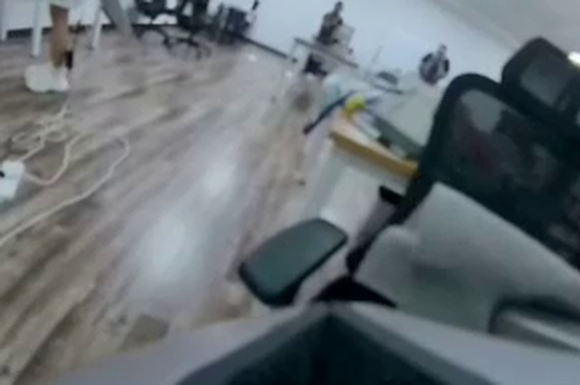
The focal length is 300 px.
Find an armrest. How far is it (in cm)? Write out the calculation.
Location: (294, 261)
Opposite edges: (271, 235), (310, 275)
Size in the image = √((310 − 271)² + (275 − 235)²) = 56 px
Real size ≈ 8.5 cm
Distance from the camera = focal length × real size / size in the image = 300 × 8.5 / 56 = 45.5 cm
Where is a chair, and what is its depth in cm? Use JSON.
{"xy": [540, 167], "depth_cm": 55.3}
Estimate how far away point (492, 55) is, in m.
5.85
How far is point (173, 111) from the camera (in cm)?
211.5
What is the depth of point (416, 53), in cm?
592.2
